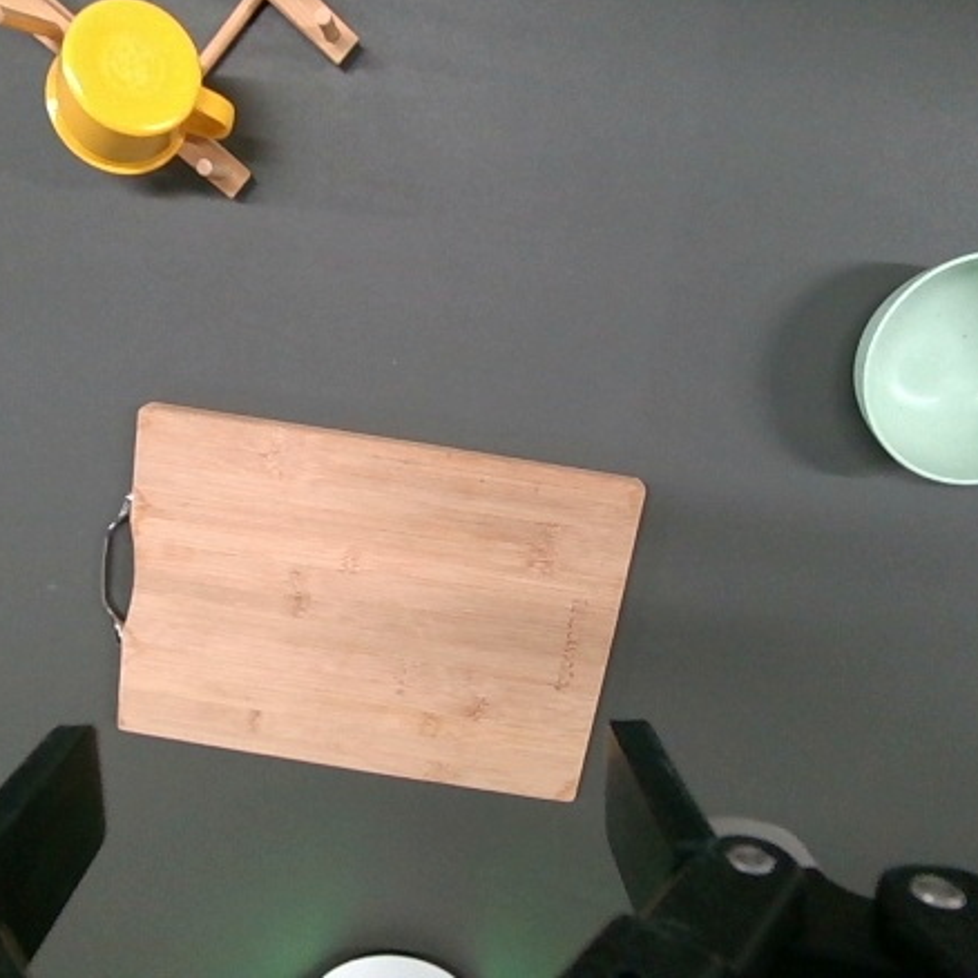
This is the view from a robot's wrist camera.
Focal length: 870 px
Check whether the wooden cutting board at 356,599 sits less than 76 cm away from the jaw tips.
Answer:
Yes.
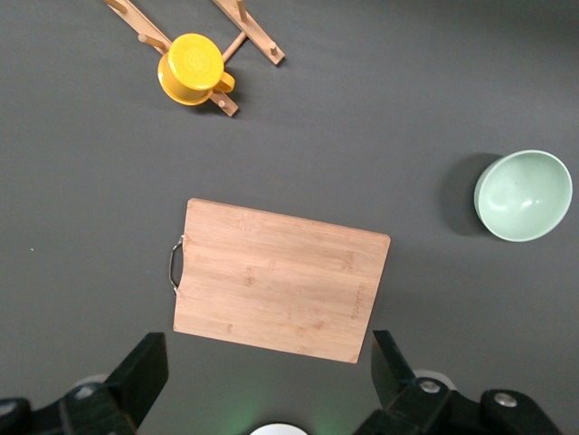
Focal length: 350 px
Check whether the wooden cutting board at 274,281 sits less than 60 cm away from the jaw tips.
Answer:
Yes.
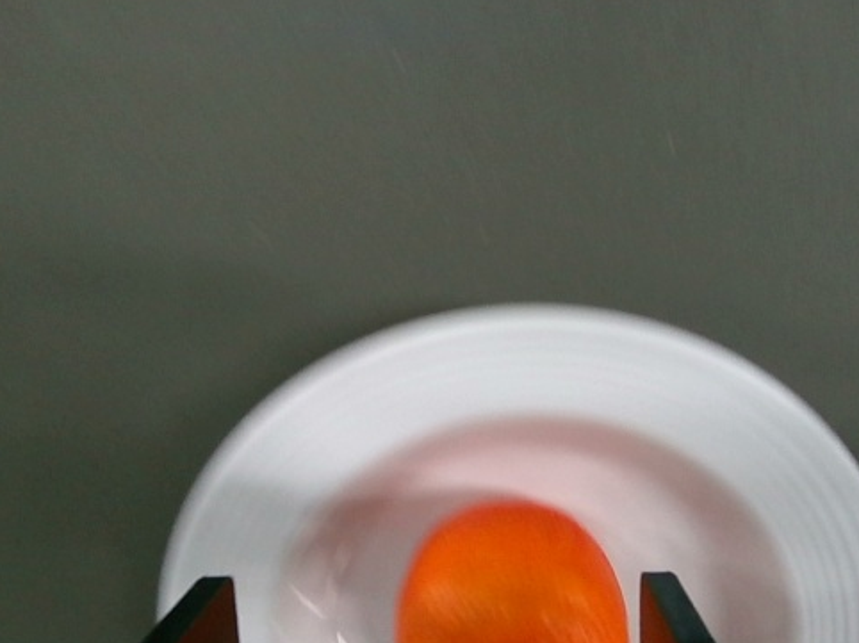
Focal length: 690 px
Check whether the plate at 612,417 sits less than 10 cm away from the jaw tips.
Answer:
Yes.
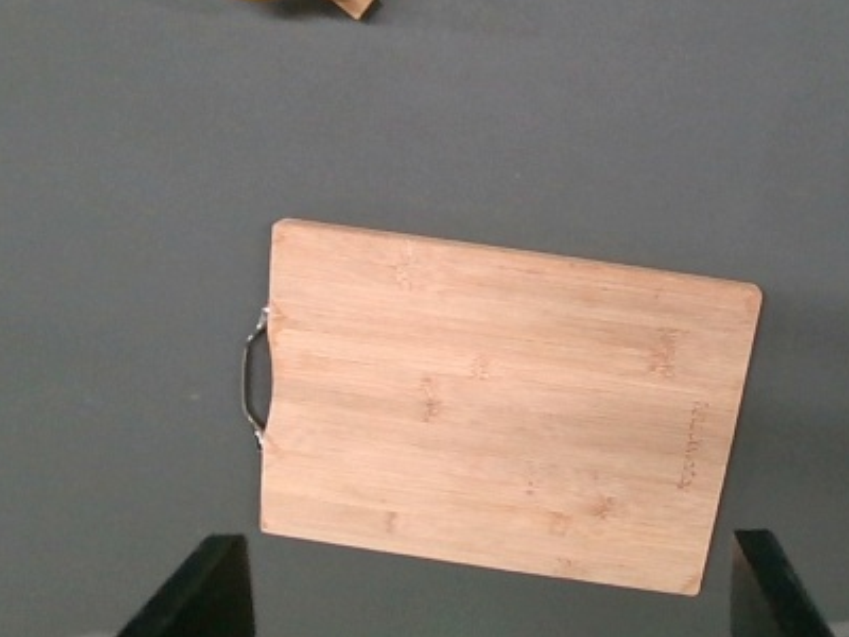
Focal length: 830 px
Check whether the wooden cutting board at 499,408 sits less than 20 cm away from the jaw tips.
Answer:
No.
